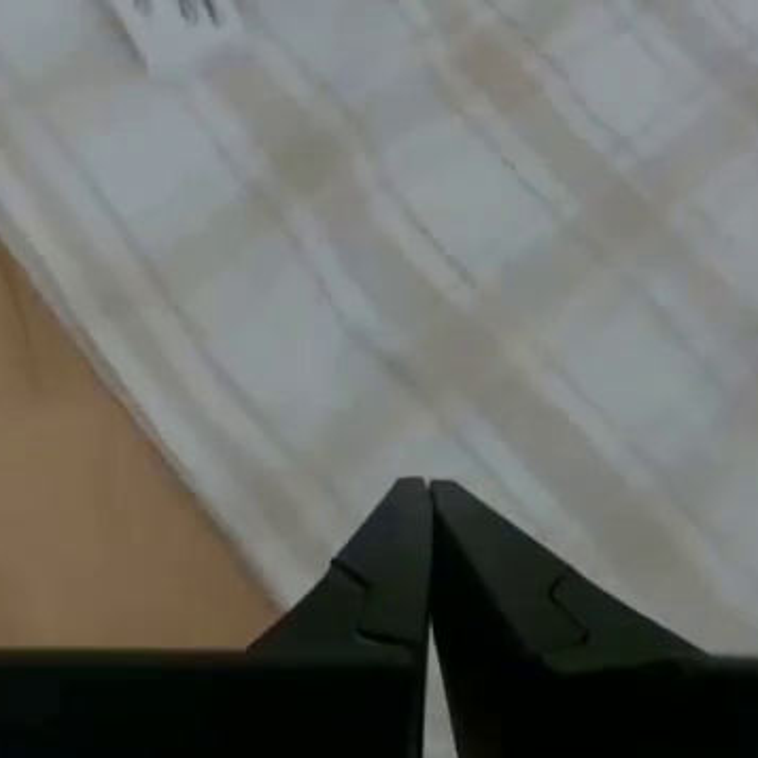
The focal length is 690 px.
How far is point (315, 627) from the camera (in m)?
0.06
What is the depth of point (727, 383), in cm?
20.4
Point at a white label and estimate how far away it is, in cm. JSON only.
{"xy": [175, 43], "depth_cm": 22.6}
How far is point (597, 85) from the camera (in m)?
0.23
